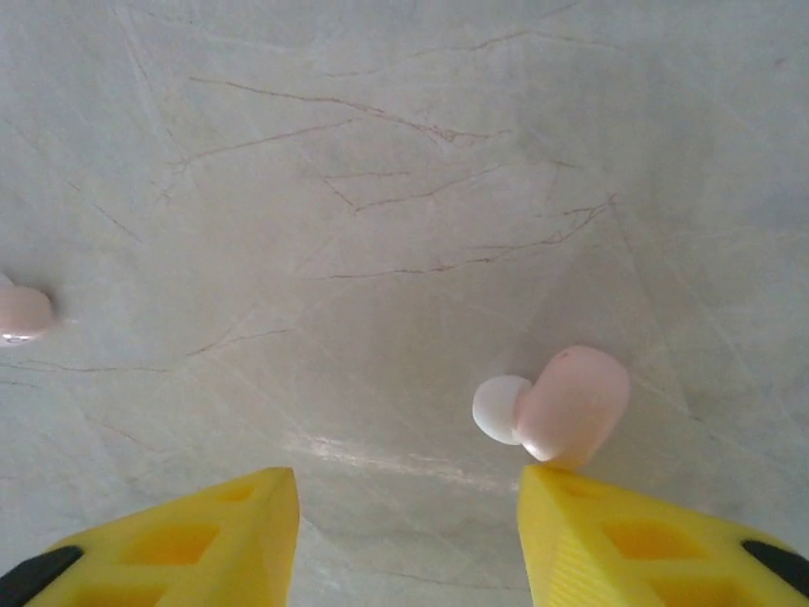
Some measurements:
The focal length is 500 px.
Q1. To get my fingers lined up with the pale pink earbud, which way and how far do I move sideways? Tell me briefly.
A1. Estimate: 0.029 meters right.

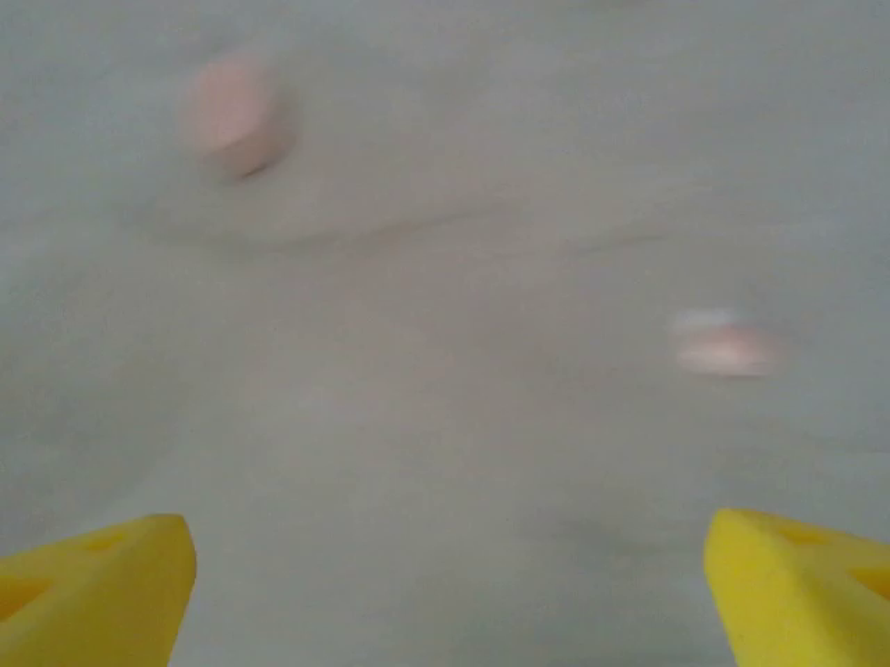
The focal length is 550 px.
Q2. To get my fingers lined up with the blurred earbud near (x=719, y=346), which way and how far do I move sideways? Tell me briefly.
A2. Estimate: 0.093 meters right.

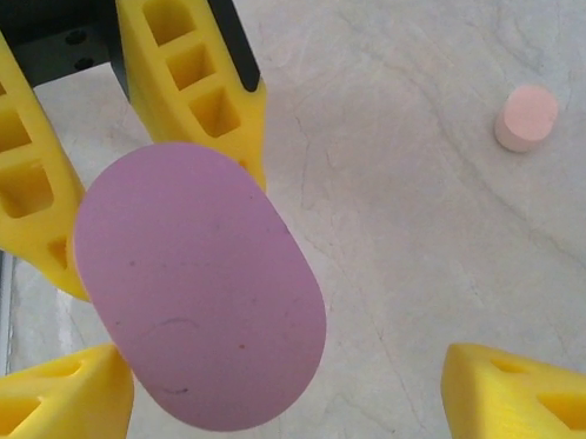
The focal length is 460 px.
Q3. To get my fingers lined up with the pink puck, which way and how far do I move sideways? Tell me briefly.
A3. Estimate: 0.199 meters right.

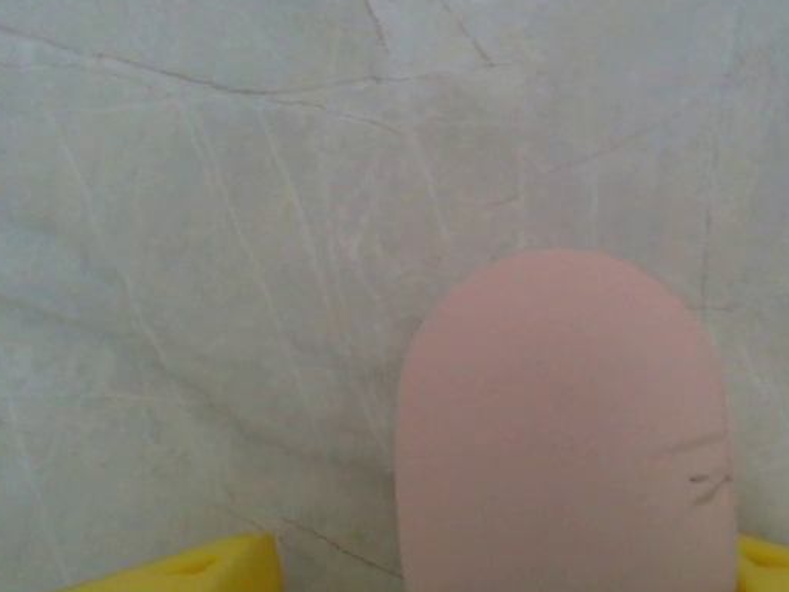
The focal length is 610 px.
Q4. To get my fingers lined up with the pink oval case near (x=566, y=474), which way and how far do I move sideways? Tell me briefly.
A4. Estimate: 0.010 meters right.

